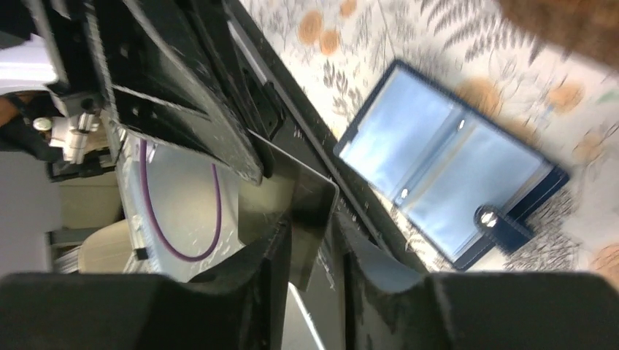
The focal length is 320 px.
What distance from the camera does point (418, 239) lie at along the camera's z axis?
0.28 metres

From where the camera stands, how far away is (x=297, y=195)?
5.58 inches

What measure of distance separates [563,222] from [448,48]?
157mm

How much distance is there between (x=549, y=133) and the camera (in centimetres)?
21.3

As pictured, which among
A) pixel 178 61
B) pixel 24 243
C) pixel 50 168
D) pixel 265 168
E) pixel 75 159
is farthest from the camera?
pixel 24 243

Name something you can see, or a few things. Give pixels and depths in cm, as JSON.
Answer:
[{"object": "credit card", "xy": [310, 200], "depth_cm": 13.8}]

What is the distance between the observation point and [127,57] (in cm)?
13.8

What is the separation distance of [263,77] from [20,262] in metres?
2.06

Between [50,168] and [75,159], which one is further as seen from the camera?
[50,168]

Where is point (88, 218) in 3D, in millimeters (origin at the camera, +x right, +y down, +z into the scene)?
(-1631, 290, 2276)

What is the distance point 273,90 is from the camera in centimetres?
41.3

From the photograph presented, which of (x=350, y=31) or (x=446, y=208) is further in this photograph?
(x=350, y=31)

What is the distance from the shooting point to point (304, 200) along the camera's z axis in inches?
5.53

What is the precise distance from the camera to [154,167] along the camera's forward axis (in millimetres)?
686

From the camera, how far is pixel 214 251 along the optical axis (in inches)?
19.80

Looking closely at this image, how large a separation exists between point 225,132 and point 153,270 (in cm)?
65.2

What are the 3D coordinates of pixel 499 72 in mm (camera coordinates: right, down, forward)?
(140, -80, 235)

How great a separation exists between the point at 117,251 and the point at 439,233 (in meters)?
1.37
